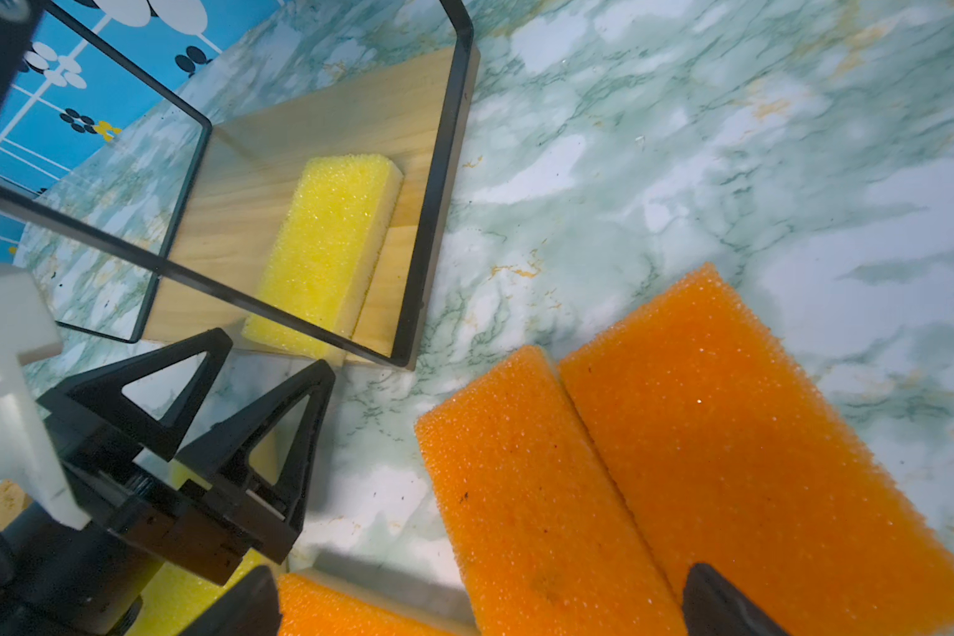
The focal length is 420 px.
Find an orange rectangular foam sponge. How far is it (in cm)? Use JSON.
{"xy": [755, 487], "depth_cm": 13.0}
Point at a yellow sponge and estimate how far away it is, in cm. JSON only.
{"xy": [315, 282], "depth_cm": 23.3}
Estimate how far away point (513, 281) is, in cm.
21.3
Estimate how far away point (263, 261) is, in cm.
29.9
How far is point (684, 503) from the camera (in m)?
0.137
